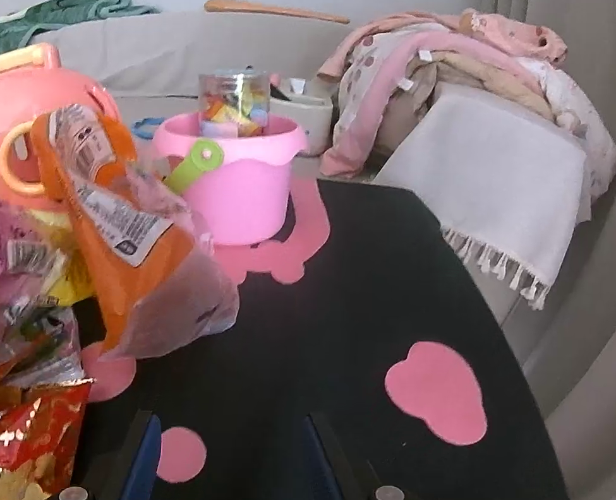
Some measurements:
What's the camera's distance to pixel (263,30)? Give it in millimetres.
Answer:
1009 mm
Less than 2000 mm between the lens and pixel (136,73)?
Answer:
yes
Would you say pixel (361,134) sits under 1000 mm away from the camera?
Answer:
yes
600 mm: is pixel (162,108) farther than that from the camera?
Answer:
yes
